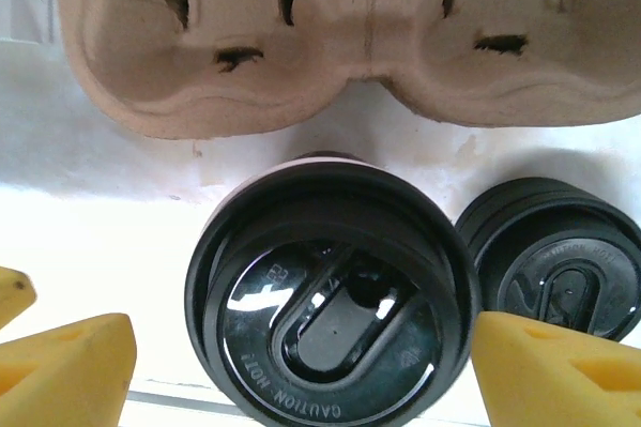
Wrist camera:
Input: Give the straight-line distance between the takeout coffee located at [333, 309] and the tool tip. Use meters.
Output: 0.022
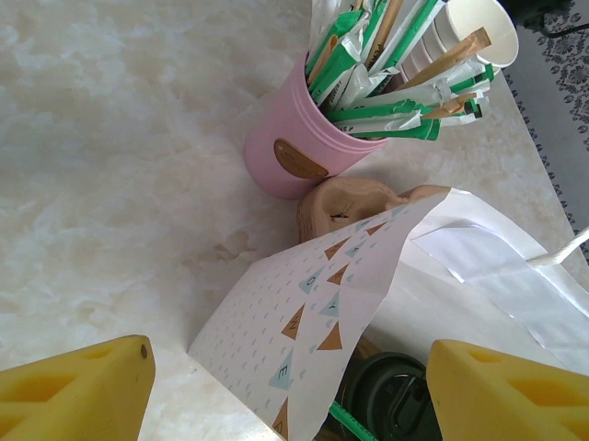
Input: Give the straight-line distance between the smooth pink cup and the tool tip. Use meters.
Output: 0.254
